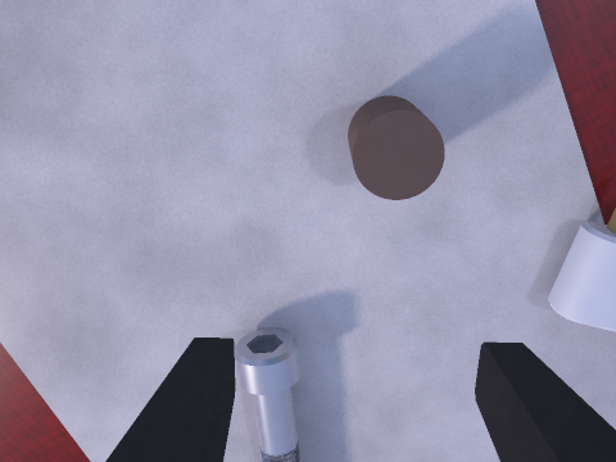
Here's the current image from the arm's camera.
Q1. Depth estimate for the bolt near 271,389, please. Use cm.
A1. 20.8 cm.

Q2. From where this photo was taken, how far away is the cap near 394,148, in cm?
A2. 16.8 cm.

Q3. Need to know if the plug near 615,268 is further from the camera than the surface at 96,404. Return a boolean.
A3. False

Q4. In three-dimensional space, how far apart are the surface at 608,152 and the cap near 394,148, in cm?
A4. 8.6 cm.

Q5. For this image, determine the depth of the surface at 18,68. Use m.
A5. 0.193 m.

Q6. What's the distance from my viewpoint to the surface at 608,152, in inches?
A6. 7.9 in.

